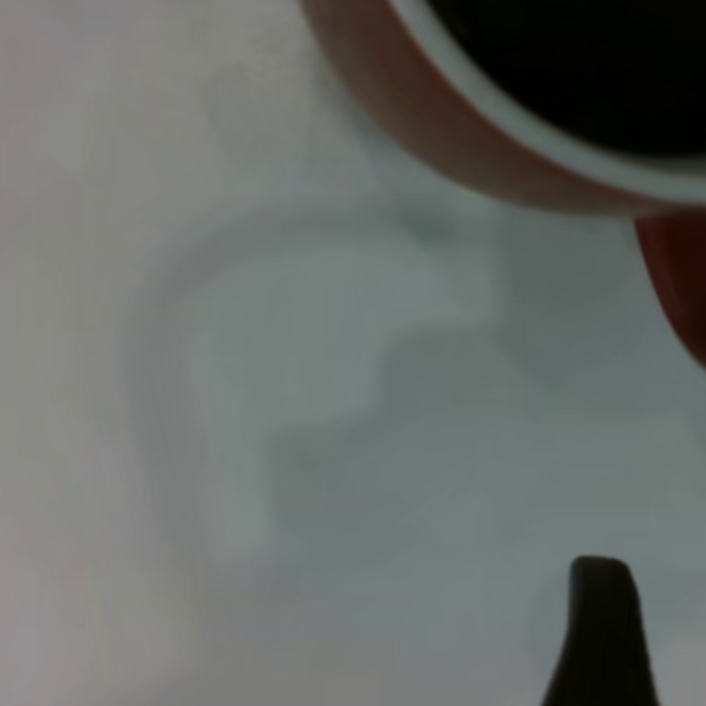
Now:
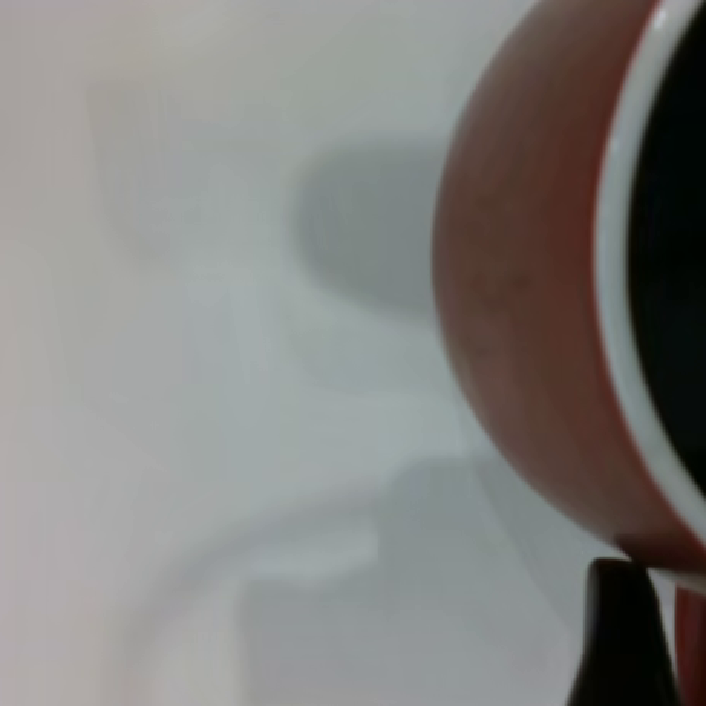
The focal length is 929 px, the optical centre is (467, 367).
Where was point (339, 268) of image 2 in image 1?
out of view
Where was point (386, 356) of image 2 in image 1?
out of view
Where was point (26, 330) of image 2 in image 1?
out of view
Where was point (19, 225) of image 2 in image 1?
out of view
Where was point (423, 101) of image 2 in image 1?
out of view
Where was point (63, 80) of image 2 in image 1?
out of view
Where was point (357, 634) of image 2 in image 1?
out of view
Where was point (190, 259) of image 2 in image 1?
out of view
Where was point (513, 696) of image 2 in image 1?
out of view
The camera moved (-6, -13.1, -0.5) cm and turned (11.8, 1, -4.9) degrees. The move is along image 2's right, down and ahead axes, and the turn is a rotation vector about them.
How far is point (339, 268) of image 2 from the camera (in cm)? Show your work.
Match in image 1: out of view, so can't triangulate
Depth ≈ 17.2 cm
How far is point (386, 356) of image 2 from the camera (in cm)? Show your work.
Match in image 1: out of view, so can't triangulate
Depth ≈ 17.6 cm
